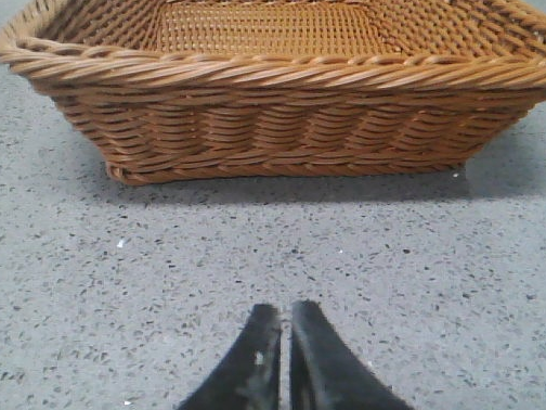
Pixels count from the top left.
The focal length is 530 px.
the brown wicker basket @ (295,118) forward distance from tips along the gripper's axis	0.12 m
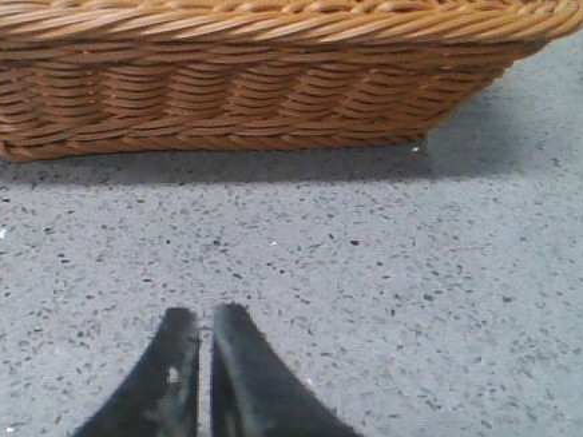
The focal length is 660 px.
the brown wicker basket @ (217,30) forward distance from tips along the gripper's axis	0.10 m
